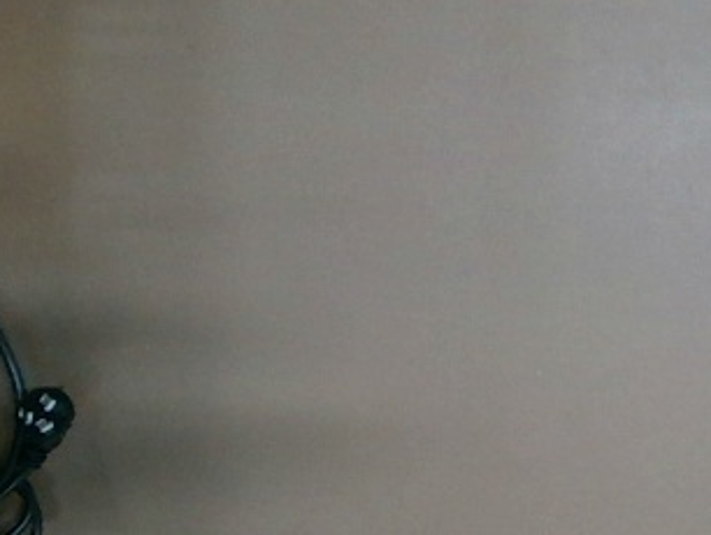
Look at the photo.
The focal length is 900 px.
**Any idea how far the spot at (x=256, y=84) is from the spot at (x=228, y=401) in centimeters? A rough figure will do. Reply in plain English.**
Just about 20 centimeters.

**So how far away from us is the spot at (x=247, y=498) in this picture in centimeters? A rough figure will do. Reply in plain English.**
I'd say 61 centimeters.

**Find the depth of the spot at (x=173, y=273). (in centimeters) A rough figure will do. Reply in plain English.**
It's 60 centimeters away.

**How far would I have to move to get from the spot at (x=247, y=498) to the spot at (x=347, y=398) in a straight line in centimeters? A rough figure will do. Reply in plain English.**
That's roughly 10 centimeters.

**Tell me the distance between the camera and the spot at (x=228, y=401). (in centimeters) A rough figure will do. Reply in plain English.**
Around 60 centimeters.

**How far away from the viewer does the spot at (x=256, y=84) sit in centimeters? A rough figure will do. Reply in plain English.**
The depth is 58 centimeters.

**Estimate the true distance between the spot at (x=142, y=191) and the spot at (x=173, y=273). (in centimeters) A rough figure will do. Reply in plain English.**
It's about 5 centimeters.

